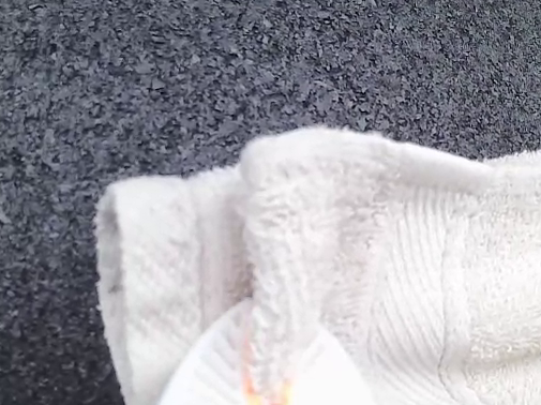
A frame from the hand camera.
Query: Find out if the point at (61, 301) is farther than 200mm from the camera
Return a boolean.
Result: false
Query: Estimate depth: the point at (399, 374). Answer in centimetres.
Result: Somewhere near 12.8cm.
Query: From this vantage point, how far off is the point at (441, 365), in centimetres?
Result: About 13.1cm from the camera.
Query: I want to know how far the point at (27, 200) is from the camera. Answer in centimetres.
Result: Roughly 11.7cm from the viewpoint.
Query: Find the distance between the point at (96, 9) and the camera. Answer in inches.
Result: Approximately 5.2in.
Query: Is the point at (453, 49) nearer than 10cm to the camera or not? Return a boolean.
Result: false
